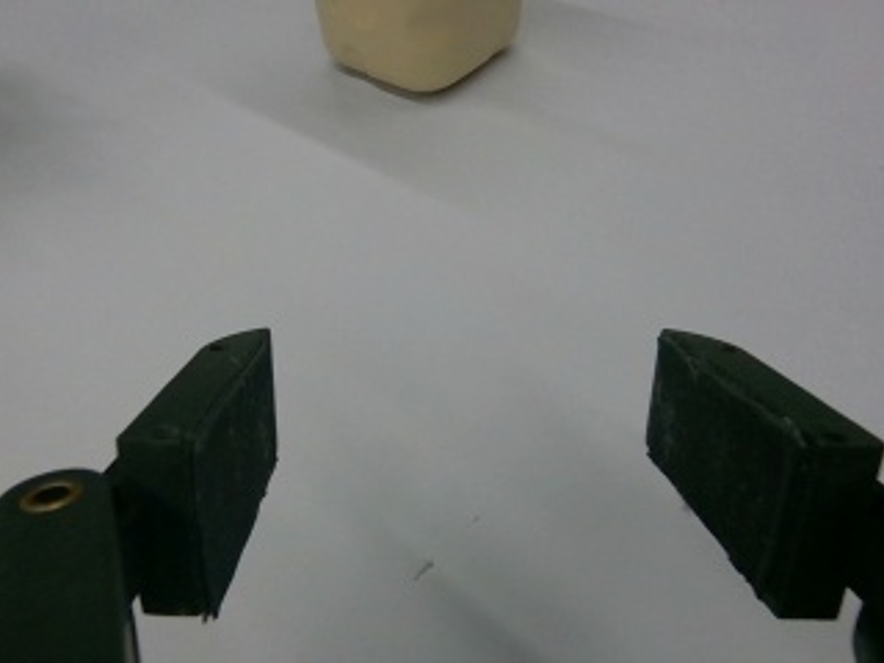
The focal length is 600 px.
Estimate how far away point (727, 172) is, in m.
0.24
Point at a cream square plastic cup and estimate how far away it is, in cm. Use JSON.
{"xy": [412, 42], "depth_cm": 26.0}
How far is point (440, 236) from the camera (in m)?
0.23
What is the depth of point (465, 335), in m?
0.20
